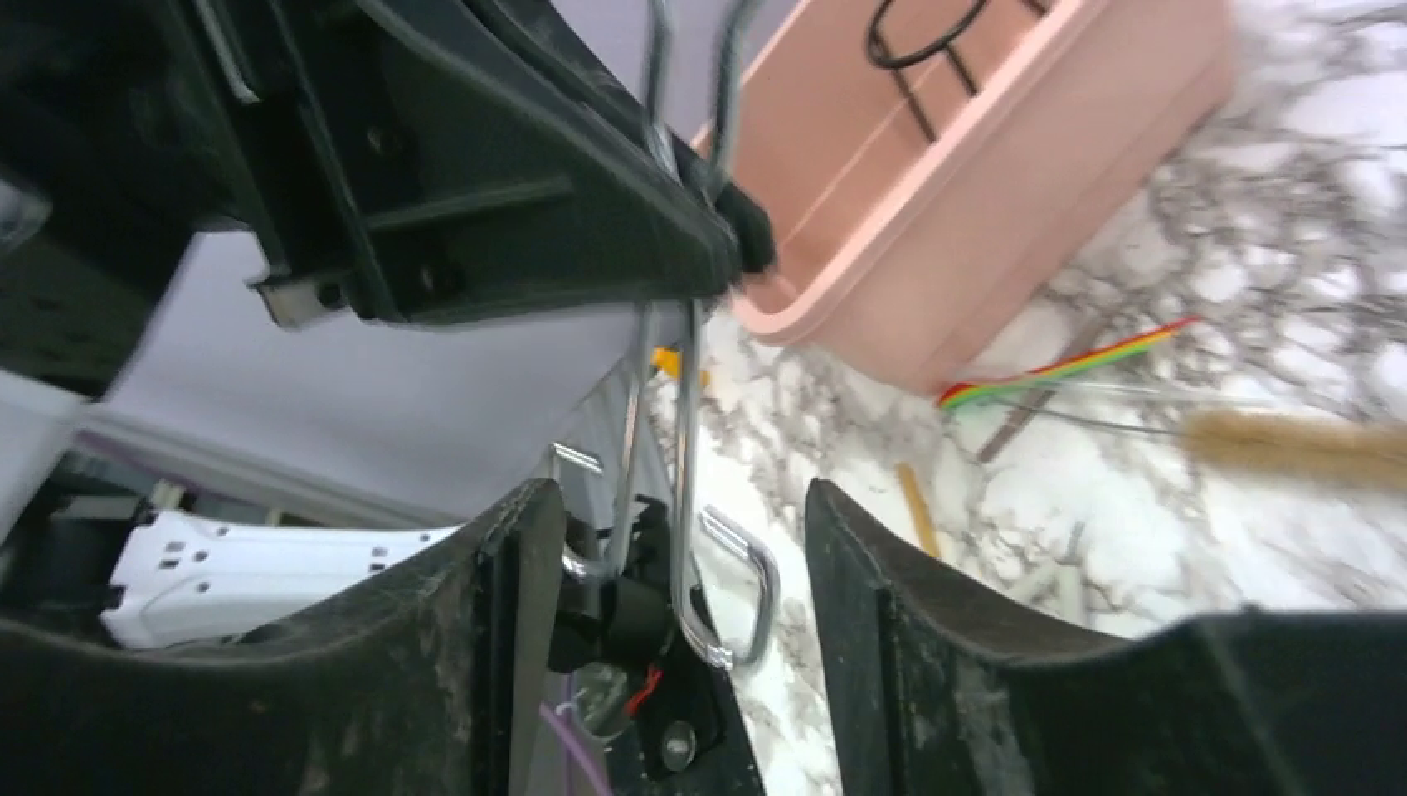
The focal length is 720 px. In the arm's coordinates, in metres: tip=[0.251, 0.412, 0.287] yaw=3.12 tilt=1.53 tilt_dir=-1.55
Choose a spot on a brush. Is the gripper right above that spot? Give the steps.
Brush: pixel (1296, 438)
Going straight down, the gripper lands at: (1119, 719)
Gap right in the image ≈ 0.105 m
Gap up in the image ≈ 0.094 m
Image right, in the arm's axes = (cos(yaw), sin(yaw)) = (cos(3.12), sin(3.12)) = (-1.000, 0.022)
Image up, in the arm's axes = (-sin(yaw), cos(yaw)) = (-0.022, -1.000)
Move = gap right * image right + gap up * image up = 0.105 * (-1.000, 0.022) + 0.094 * (-0.022, -1.000) = (-0.107, -0.092) m
New position = tip + move = (0.251, 0.412) + (-0.107, -0.092) = (0.144, 0.320) m
Length of the move = sqrt((-0.107)^2 + (-0.092)^2) = 0.141 m
Lined up (within 0.02 m)? 0.141 >= 0.02, so no
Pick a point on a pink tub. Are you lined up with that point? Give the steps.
Pink tub: pixel (996, 166)
Going straight down, the gripper lands at: (1119, 719)
Gap right in the image ≈ 0.055 m, after correcting for the viewing angle (in raw pixels, the point is left of the landing spot)
Gap up in the image ≈ 0.209 m
Image right, in the arm's axes = (cos(yaw), sin(yaw)) = (cos(3.12), sin(3.12)) = (-1.000, 0.022)
Image up, in the arm's axes = (-sin(yaw), cos(yaw)) = (-0.022, -1.000)
Move = gap right * image right + gap up * image up = 0.055 * (-1.000, 0.022) + 0.209 * (-0.022, -1.000) = (-0.060, -0.208) m
New position = tip + move = (0.251, 0.412) + (-0.060, -0.208) = (0.191, 0.204) m
Length of the move = sqrt((-0.060)^2 + (-0.208)^2) = 0.216 m
Lined up (within 0.02 m)? 0.216 >= 0.02, so no
